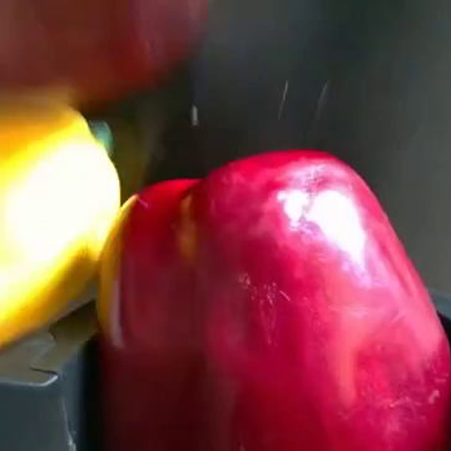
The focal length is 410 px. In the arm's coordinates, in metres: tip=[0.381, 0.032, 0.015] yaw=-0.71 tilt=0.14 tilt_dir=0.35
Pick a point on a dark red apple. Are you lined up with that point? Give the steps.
Dark red apple: pixel (84, 48)
Spot straight below the gripper: (275, 295)
Error right in the image ≈ -0.037 m
Error up in the image ≈ 0.055 m
Image right, in the arm's axes = (cos(yaw), sin(yaw)) = (cos(-0.71), sin(-0.71)) = (0.758, -0.652)
Image up, in the arm's axes = (-sin(yaw), cos(yaw)) = (0.652, 0.758)
Move = error right × image right + error up × image up = -0.037 × (0.758, -0.652) + 0.055 × (0.652, 0.758) = (0.008, 0.066) m
New position = tip + move = (0.381, 0.032) + (0.008, 0.066) = (0.389, 0.098) m
Distance to move = √(0.008² + 0.066²) = 0.066 m
Lined up (within 0.02 m)? 0.066 ≥ 0.02, so no
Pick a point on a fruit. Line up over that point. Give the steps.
Fruit: pixel (276, 351)
Spot straight below the gripper: (275, 295)
Error right in the image ≈ -0.008 m
Error up in the image ≈ 0.011 m, ignoring height (the point only appears below the landing spot because of the viewpoint)
Image right, in the arm's axes = (cos(yaw), sin(yaw)) = (cos(-0.71), sin(-0.71)) = (0.758, -0.652)
Image up, in the arm's axes = (-sin(yaw), cos(yaw)) = (0.652, 0.758)
Move = error right × image right + error up × image up = -0.008 × (0.758, -0.652) + 0.011 × (0.652, 0.758) = (0.001, 0.014) m
New position = tip + move = (0.381, 0.032) + (0.001, 0.014) = (0.382, 0.046) m
Distance to move = √(0.001² + 0.014²) = 0.014 m
Lined up before the move (within 0.02 m)? 0.014 < 0.02, so yes
